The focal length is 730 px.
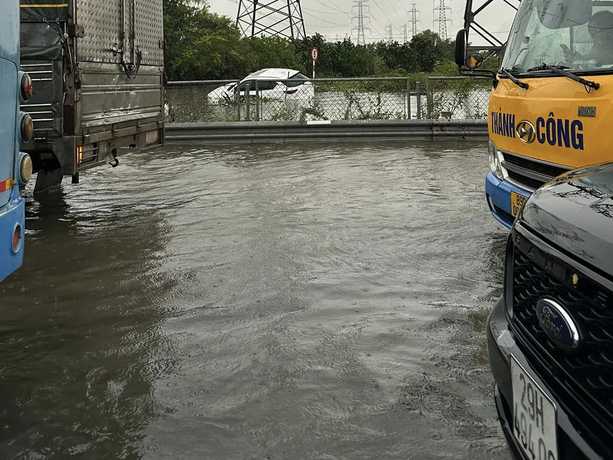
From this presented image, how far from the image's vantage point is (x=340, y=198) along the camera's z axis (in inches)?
338

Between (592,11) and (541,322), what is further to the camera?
(592,11)

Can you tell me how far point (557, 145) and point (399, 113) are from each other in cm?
1146

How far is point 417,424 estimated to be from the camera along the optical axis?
3.19m

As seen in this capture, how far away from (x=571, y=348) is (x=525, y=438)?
437 millimetres

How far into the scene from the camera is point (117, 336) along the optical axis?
433 cm

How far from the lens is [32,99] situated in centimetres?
669

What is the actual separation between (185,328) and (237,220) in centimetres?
309

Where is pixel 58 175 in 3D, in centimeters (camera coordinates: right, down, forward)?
(-260, -57, 762)

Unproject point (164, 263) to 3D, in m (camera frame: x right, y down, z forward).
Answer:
(-1.16, 0.28, 5.95)

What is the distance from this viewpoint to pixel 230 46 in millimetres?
38686

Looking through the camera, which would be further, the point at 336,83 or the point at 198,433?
the point at 336,83

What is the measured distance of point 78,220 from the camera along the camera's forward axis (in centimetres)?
767

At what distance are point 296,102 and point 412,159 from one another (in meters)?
4.51

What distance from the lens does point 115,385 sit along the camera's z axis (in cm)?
365

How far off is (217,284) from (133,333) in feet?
3.42

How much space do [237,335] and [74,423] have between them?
1230mm

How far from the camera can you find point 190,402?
345 cm

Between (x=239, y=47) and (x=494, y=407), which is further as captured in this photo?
(x=239, y=47)

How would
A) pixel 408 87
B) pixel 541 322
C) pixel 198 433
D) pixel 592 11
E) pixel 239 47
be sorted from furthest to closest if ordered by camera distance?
pixel 239 47 → pixel 408 87 → pixel 592 11 → pixel 198 433 → pixel 541 322

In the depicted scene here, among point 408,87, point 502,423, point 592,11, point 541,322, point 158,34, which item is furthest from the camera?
point 408,87

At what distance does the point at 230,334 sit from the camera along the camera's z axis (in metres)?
4.31

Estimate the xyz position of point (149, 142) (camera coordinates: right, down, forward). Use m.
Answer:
(-2.00, -1.11, 9.27)
